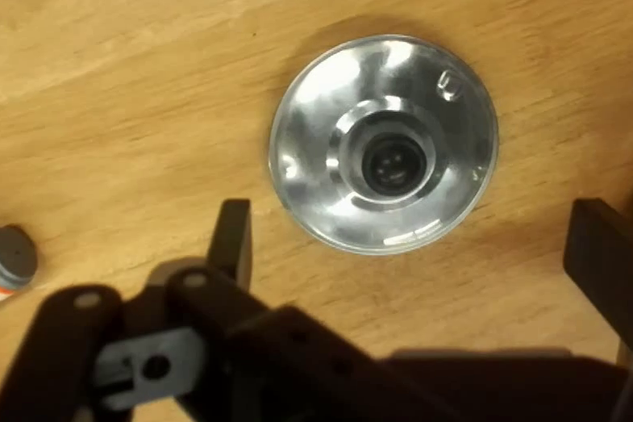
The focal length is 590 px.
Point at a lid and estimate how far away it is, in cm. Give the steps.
Position in the image: (382, 134)
Opposite edges: (332, 245), (433, 44)
Size in the image = sqrt((433 - 332)**2 + (245 - 44)**2) = 225 px
Actual size ~ 9.4 cm
Distance from the camera = focal length * actual size / size in the image = 590 * 9.4 / 225 = 24.6 cm
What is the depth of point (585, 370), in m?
0.092
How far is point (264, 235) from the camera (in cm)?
26.5
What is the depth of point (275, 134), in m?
0.239
